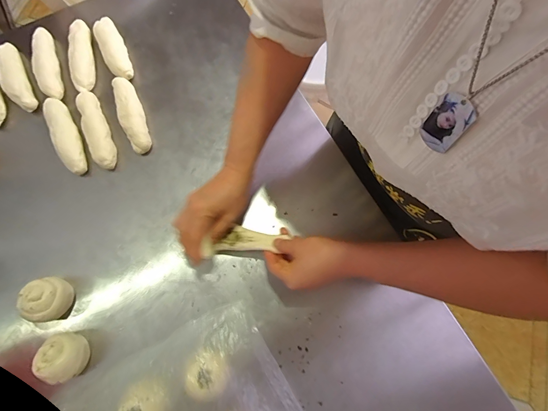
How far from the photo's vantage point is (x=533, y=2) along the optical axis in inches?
5.70

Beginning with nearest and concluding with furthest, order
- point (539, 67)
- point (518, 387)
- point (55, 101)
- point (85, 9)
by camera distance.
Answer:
1. point (539, 67)
2. point (55, 101)
3. point (85, 9)
4. point (518, 387)

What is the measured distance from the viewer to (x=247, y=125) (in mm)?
396

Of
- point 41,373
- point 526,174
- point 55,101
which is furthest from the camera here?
point 55,101

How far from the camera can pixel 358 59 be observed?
254 mm

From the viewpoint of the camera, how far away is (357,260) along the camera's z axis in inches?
13.97

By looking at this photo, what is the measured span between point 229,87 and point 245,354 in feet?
1.475

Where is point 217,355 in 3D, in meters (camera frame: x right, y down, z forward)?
(-0.076, 0.199, 0.396)

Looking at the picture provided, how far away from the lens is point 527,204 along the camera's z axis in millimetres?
200

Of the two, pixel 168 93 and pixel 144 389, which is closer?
pixel 144 389

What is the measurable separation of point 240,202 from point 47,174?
20.57 inches

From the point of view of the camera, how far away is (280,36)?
0.344 meters

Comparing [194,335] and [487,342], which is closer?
[194,335]

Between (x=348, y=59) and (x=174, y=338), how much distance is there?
0.406 metres

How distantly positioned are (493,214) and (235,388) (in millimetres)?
355

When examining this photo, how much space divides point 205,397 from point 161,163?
367 millimetres

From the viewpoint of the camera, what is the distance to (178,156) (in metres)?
0.524

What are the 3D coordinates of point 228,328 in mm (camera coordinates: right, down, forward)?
(-63, 170, 410)

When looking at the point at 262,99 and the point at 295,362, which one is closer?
the point at 262,99

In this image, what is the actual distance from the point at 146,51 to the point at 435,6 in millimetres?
558

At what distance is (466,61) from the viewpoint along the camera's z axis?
0.623 feet

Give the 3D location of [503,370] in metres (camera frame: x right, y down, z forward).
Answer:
(0.845, 0.609, 1.097)

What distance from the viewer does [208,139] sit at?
52.9 cm
